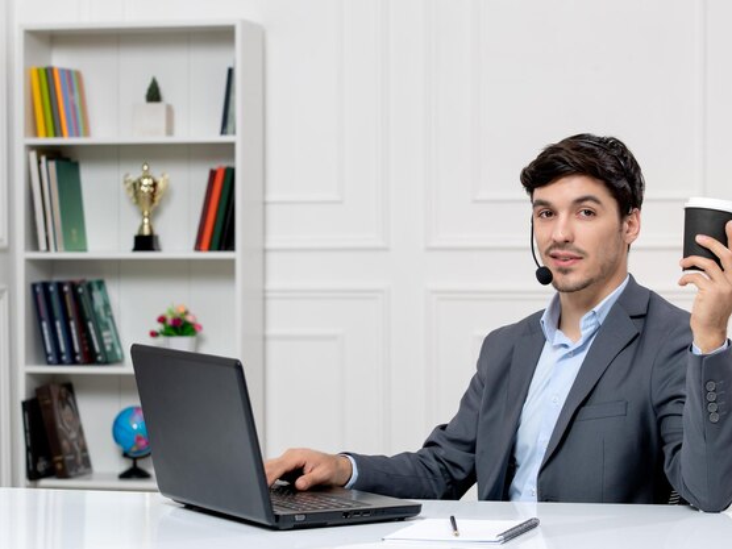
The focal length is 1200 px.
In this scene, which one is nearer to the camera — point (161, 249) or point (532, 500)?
point (532, 500)

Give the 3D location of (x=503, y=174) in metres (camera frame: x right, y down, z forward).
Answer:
(0.47, -0.34, 4.09)

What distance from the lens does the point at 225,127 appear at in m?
4.12

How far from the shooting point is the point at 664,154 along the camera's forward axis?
4013 mm

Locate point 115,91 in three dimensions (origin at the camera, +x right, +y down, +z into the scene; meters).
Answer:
(-0.91, -0.66, 4.35)

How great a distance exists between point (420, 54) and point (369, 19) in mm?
221

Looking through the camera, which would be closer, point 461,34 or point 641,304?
point 641,304

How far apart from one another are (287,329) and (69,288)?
30.9 inches

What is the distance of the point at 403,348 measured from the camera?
4.15 metres

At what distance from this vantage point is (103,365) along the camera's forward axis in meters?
4.23

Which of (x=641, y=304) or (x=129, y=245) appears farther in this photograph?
(x=129, y=245)

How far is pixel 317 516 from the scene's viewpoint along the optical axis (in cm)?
183

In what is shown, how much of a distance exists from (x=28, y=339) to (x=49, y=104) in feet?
2.71

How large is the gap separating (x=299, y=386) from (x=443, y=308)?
58cm

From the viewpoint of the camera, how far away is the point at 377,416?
13.7ft

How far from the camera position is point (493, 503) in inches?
80.2

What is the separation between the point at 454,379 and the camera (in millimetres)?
4125

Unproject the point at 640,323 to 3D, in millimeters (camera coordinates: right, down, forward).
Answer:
(515, 91, 2249)

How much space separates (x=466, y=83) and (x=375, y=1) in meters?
0.43

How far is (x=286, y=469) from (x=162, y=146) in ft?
7.97

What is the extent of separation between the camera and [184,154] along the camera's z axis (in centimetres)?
430
